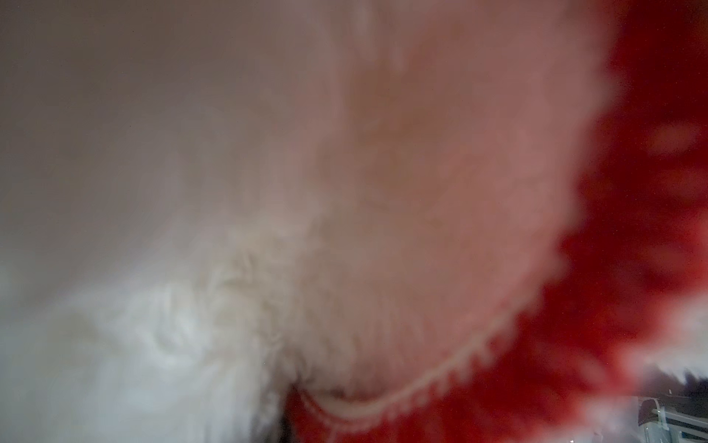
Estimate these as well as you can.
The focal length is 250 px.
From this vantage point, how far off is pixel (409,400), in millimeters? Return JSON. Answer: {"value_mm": 84}
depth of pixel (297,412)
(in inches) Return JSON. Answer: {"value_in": 2.7}
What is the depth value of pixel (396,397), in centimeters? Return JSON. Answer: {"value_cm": 7.3}
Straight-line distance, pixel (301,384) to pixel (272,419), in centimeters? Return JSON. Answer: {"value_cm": 1.4}
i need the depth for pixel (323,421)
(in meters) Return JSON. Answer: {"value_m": 0.077}
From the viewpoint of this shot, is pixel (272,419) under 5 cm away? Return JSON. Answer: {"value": false}
